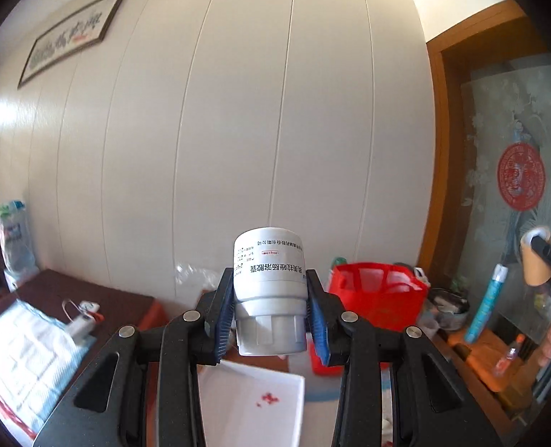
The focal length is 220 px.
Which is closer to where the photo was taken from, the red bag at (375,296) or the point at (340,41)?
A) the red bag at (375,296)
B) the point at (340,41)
A

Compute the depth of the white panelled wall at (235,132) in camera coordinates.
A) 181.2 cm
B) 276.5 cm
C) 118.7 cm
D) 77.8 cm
D

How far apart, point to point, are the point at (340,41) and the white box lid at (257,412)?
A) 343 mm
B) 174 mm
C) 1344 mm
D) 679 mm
C

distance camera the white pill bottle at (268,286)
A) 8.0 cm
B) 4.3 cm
A

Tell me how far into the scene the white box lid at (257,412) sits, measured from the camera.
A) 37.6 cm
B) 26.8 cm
A

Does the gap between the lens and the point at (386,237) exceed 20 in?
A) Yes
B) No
A

